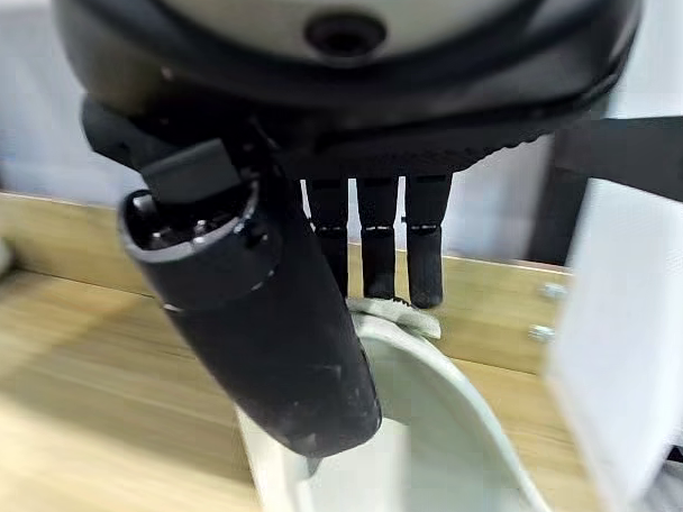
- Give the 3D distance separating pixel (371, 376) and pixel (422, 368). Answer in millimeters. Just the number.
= 42
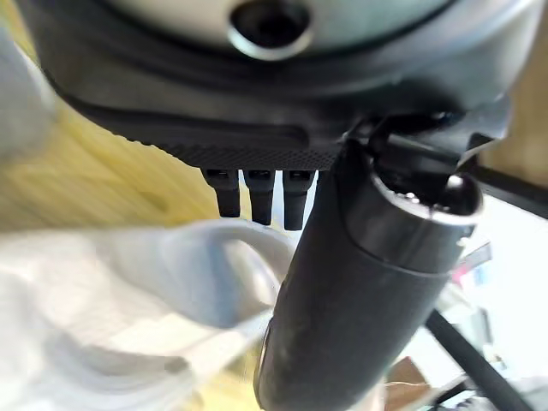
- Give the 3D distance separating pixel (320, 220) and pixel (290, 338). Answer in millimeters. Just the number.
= 43
